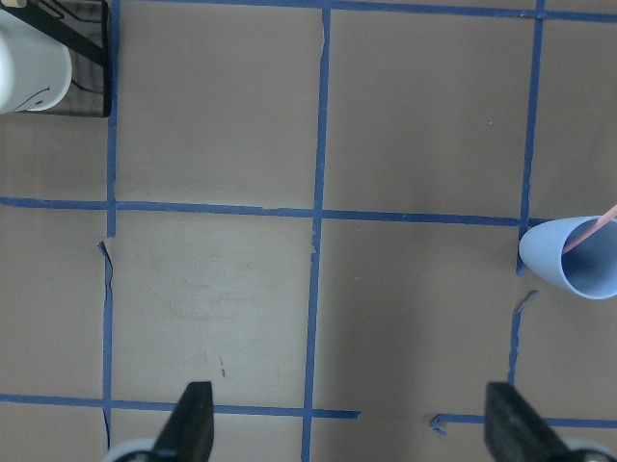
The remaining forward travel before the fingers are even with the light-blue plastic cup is 32 cm.
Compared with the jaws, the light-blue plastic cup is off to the right.
